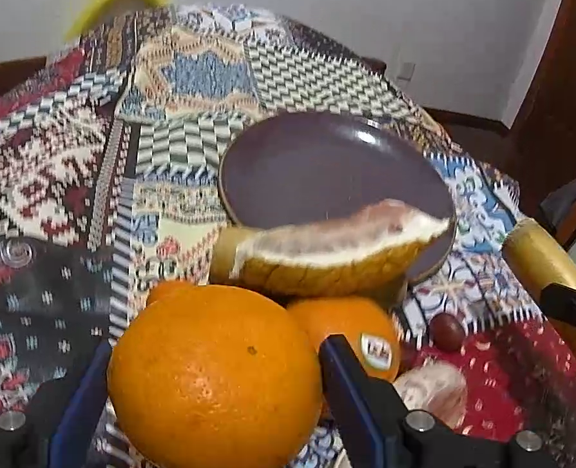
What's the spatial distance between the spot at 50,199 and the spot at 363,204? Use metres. 0.232 m.
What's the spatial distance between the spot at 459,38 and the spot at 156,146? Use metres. 1.884 m.
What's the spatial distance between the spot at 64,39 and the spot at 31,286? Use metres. 1.393 m.
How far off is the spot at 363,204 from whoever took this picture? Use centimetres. 31.5 cm.
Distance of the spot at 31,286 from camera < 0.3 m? Yes.
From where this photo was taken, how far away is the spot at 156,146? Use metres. 0.320 m.
